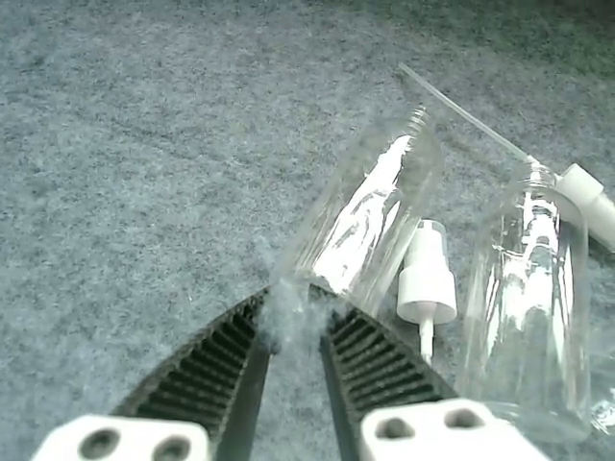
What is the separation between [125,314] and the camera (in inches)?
7.02

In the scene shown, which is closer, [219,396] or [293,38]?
[219,396]

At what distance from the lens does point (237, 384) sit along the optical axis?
91 mm

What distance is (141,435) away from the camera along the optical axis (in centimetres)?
7.0

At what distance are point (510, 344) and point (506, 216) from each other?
6.2 centimetres

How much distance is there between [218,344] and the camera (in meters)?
0.103

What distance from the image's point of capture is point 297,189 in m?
0.210

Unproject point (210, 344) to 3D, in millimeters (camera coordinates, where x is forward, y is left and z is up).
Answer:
(101, 23, -27)

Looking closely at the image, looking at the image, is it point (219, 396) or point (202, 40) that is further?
point (202, 40)

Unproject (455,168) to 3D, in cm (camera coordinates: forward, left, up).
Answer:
(22.2, -7.6, 3.2)

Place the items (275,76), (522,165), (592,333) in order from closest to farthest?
1. (592,333)
2. (522,165)
3. (275,76)

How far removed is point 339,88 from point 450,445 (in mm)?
209

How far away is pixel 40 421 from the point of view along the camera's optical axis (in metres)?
0.158

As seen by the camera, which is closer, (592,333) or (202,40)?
(592,333)

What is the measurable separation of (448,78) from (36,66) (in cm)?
23.4

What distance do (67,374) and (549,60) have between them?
0.303 metres

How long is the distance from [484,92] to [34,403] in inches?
10.38

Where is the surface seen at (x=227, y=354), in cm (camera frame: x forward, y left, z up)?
(10.0, 1.9, -2.9)

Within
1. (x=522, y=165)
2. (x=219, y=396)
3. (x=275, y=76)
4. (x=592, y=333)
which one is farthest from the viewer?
(x=275, y=76)

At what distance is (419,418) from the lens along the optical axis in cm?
7.5

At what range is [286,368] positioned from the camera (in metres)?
0.171

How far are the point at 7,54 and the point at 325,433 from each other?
264 millimetres

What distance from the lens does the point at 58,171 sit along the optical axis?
0.209 m
